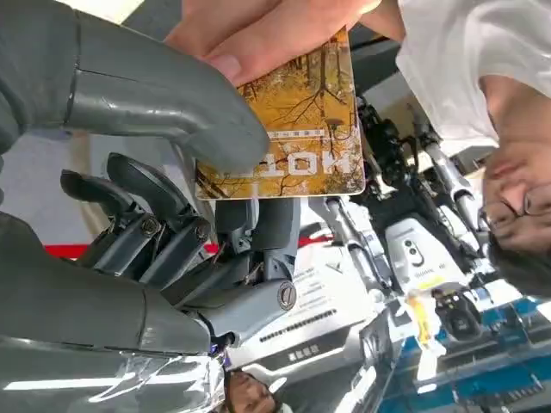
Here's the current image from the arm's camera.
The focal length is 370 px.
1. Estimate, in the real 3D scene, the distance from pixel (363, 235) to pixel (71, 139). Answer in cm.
About 165.5 cm apart.
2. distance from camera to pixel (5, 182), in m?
Roughly 1.977 m from the viewpoint.
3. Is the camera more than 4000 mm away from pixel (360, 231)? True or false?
False
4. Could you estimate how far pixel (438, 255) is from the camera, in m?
It's about 1.749 m away.
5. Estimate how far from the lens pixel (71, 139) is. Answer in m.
1.894 m or so.
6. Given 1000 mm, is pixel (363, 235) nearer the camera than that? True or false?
False
